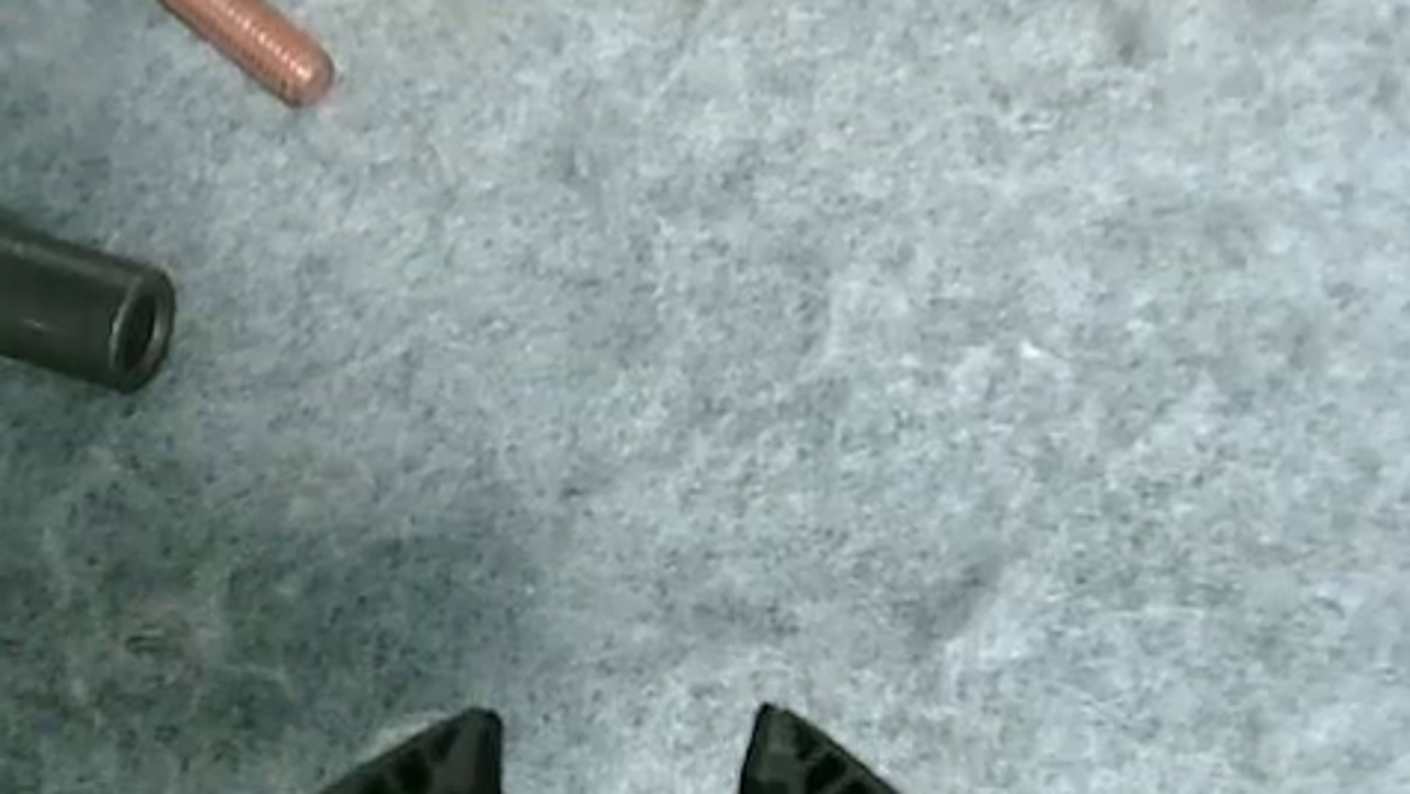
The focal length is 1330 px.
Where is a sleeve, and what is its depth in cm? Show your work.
Pixel: (34, 294)
Edge pixels: (9, 356), (48, 235)
Span in the image = √((48 - 9)² + (356 - 235)²) = 127 px
Real span ≈ 1.7 cm
Depth = focal length × real span / span in the image = 1330 × 1.7 / 127 = 17.8 cm
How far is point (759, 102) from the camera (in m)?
0.198
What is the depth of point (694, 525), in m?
0.183
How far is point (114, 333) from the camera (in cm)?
18.0
